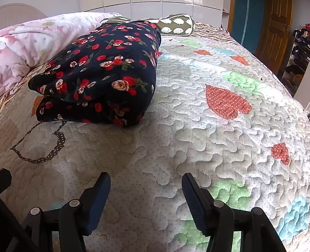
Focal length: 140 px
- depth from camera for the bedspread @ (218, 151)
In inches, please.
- About 6.5 inches.
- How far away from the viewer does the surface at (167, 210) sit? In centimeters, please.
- About 12.0 centimeters.
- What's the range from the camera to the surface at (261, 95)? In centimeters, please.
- About 25.8 centimeters.
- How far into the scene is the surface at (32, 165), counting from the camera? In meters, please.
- About 0.142 meters.
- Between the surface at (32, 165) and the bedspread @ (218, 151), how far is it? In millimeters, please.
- About 256 millimeters.
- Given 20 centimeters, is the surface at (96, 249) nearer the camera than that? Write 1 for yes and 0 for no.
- 1
